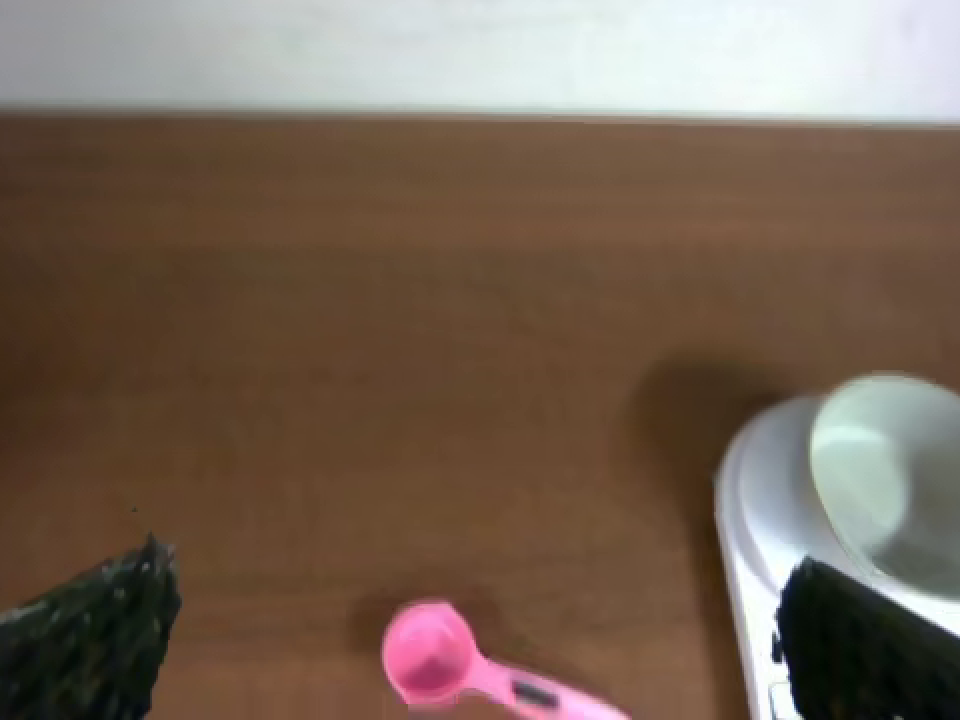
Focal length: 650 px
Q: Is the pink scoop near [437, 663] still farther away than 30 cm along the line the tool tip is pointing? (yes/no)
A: No
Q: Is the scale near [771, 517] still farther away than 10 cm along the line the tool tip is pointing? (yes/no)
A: Yes
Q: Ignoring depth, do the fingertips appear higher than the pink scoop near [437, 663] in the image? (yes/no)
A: Yes
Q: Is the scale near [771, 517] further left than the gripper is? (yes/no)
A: No
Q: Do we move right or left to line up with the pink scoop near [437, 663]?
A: Left
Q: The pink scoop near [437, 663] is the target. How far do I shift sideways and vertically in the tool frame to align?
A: Left by 2.7 cm; down by 22.4 cm
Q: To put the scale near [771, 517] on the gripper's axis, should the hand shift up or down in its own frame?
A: Down
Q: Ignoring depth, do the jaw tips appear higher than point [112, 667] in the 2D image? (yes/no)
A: Yes
